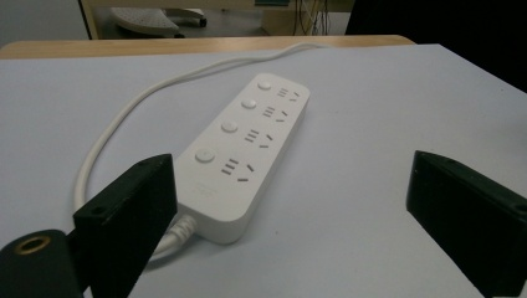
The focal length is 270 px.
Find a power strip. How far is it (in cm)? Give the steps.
Pixel: (228, 163)
Opposite edges: (200, 135), (272, 171)
Size in the image = sqrt((272 - 200)**2 + (171 - 135)**2) = 80 px
Real size ~ 6.8 cm
Depth = focal length * real size / size in the image = 270 * 6.8 / 80 = 22.9 cm
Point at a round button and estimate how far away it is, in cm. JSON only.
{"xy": [204, 153], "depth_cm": 21.2}
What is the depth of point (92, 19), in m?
1.18
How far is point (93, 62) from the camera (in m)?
0.33
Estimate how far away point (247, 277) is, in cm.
18.3
